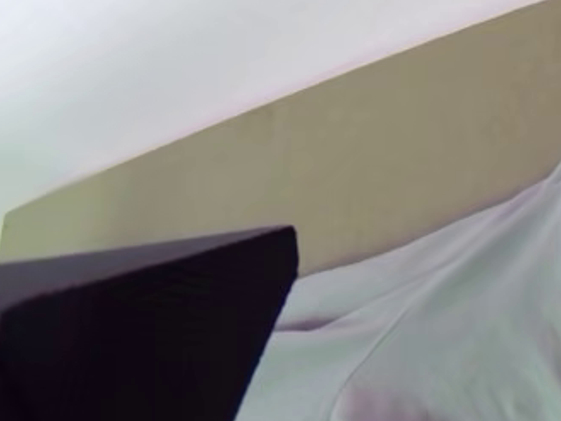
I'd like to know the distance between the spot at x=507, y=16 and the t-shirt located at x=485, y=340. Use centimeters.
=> 24.3 cm.
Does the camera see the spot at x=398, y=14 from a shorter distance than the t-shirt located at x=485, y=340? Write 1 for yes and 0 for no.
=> 0
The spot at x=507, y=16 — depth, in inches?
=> 15.8 in.
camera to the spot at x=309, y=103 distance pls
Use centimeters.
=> 51.1 cm.
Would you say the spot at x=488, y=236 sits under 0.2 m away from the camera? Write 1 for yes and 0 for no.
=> 0
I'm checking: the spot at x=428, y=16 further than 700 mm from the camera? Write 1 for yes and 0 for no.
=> 0
